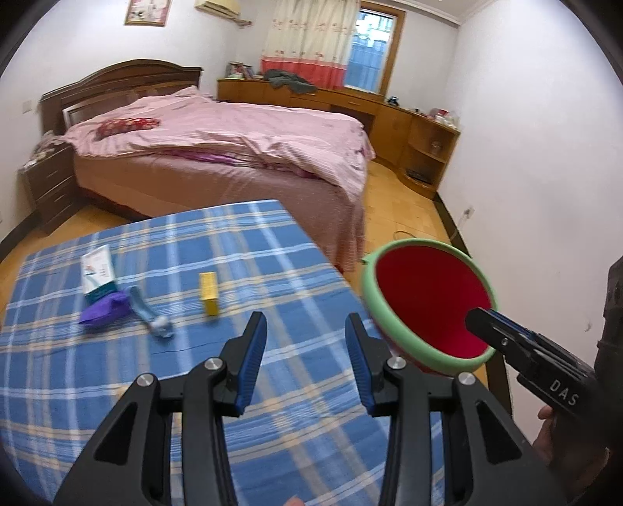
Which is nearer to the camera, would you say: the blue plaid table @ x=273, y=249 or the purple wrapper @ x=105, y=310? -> purple wrapper
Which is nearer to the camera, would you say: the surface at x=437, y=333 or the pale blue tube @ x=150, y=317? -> pale blue tube @ x=150, y=317
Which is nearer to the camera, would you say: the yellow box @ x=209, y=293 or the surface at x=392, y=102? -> yellow box @ x=209, y=293
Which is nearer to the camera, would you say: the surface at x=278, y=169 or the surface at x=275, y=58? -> surface at x=278, y=169
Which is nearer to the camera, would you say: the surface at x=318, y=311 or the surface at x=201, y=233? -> surface at x=318, y=311
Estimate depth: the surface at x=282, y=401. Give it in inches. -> 7
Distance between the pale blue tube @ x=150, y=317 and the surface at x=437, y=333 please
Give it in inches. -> 20
